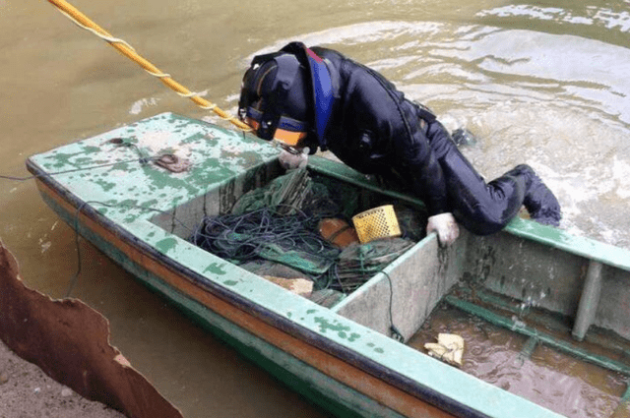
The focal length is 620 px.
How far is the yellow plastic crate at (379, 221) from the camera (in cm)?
332.6
